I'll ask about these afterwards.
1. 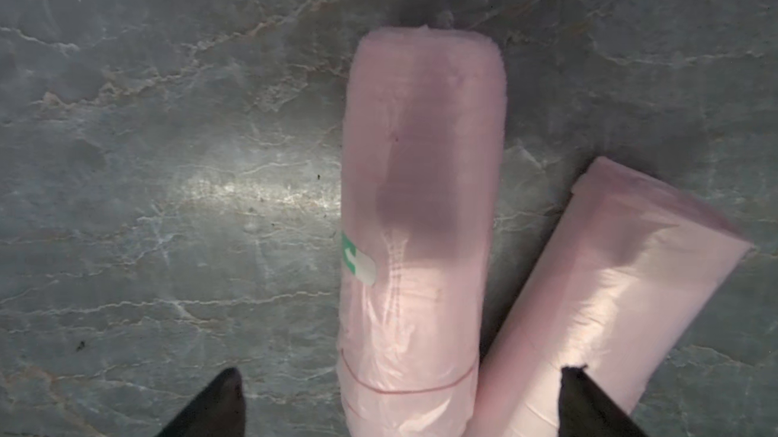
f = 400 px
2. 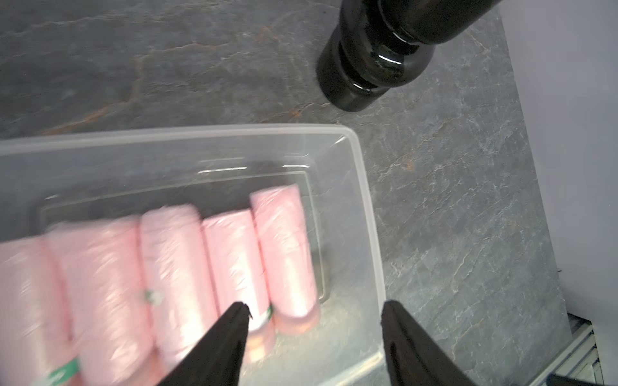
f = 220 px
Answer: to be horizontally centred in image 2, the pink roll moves right.
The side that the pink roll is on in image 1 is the right.
